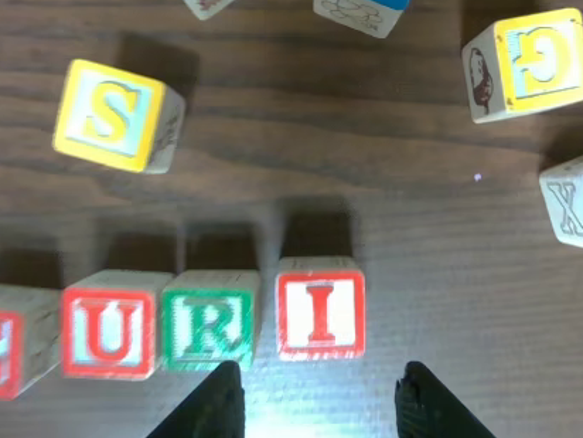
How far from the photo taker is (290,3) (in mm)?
175

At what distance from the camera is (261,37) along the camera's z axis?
6.94 inches

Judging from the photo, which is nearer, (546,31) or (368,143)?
(546,31)

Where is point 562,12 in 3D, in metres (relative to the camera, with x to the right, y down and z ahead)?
(0.089, -0.068, 0.145)

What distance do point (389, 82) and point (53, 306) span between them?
0.503 ft

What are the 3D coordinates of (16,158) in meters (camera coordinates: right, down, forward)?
(-0.105, -0.023, 0.180)

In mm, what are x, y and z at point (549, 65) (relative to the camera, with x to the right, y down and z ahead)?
(85, -50, 147)

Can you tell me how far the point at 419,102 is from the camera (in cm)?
17.8

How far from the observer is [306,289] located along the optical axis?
0.15 metres

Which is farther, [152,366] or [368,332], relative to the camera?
[368,332]

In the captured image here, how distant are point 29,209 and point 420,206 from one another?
153 mm

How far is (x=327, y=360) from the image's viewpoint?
18.6cm

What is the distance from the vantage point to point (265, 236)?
18.2cm

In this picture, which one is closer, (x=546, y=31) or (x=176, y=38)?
(x=546, y=31)

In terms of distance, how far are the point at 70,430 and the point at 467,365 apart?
0.541 feet

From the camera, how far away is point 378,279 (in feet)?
0.60

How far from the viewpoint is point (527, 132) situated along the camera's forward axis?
17.8 cm

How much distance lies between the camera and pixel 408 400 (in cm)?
8.4

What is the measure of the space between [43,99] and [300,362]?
0.466 feet

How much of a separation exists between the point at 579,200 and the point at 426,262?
0.194 ft

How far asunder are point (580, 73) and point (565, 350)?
0.11 m
